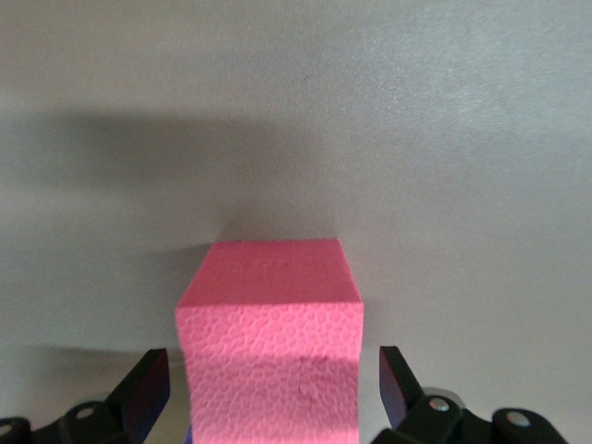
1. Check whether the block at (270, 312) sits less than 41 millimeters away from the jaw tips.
No
